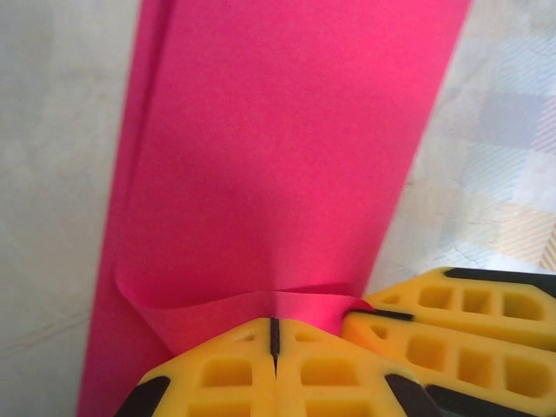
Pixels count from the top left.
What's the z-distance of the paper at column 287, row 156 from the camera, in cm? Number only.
7.9
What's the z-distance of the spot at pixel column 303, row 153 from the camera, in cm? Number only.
8.3
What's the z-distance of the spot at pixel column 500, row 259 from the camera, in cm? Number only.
29.1
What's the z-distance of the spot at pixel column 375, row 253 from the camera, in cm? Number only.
12.4
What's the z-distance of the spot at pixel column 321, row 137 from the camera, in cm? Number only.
8.5
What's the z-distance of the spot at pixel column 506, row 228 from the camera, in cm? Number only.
27.0
